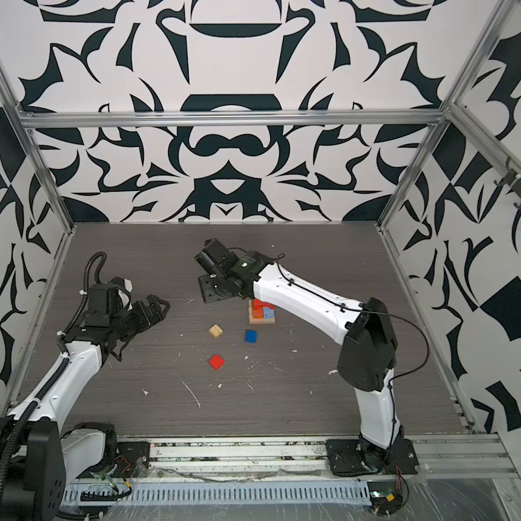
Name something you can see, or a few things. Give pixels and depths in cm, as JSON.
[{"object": "dark blue cube block", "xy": [252, 336], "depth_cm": 94.9}, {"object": "ribbed natural wood square block", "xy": [215, 330], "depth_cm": 94.7}, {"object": "small red cube block", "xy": [216, 362], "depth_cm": 89.6}, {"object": "aluminium corner frame post", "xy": [57, 196], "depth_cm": 116.7}]
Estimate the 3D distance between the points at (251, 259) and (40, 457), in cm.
43.6
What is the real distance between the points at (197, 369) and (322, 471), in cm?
36.7
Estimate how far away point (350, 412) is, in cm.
82.0
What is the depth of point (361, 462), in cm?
74.3
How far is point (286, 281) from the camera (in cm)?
58.1
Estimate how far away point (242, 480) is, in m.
0.73
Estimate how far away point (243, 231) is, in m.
1.27
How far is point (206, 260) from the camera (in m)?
0.69
